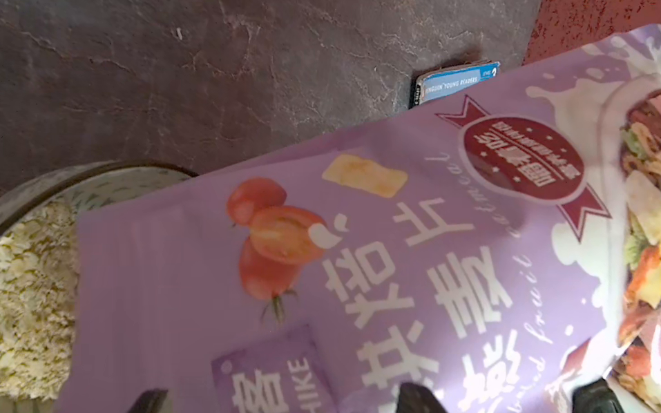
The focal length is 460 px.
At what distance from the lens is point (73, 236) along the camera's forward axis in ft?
0.493

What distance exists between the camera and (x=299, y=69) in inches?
11.16

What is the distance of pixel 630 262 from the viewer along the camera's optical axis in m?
0.164

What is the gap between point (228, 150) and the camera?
0.254m

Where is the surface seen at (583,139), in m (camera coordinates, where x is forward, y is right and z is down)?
(0.163, 0.083, -0.022)

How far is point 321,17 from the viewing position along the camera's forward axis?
0.938ft

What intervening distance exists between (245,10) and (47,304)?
6.31 inches

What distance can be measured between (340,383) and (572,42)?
743 mm

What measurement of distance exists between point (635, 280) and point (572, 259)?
0.043 metres

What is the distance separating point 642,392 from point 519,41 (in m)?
0.530

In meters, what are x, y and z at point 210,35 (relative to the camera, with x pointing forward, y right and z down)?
(0.220, -0.060, -0.080)

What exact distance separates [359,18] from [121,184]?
22.7cm

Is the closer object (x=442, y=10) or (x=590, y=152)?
(x=590, y=152)

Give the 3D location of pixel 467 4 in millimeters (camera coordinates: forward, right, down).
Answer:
(465, 137, -191)

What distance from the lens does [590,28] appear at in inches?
27.22

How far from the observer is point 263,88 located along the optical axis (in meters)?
0.262

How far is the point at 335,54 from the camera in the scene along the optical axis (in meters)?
0.309

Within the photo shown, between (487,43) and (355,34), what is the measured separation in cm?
27.9

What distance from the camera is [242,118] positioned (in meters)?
0.255
